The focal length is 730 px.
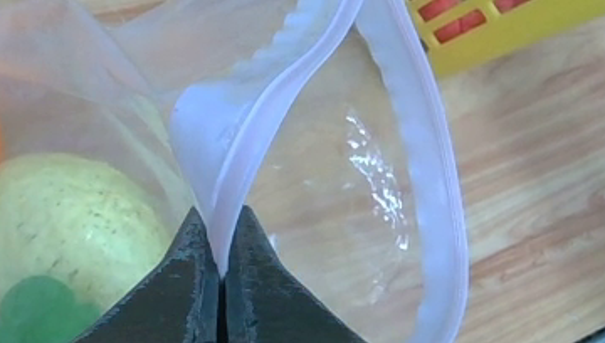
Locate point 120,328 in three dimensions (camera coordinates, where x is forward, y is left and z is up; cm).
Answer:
(8.4, 2.2, -1.8)

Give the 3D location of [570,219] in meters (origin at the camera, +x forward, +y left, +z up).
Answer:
(0.503, -0.176, -0.031)

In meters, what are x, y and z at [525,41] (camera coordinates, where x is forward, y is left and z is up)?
(0.357, -0.106, 0.063)

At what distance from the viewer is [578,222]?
1.660 feet

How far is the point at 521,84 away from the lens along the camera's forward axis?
1.690 ft

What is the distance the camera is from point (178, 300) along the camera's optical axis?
3.71 inches

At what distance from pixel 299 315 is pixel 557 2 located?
0.901 feet

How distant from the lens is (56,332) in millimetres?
202

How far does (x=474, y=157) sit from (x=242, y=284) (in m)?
0.398

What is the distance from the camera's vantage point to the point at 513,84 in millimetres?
512

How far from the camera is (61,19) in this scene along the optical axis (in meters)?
0.373

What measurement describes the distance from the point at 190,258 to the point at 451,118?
15.31 inches

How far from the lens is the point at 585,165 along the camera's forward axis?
52.2cm

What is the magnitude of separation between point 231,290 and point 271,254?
0.017m

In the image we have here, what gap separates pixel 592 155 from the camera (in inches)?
20.76

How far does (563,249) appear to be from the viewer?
49.4cm
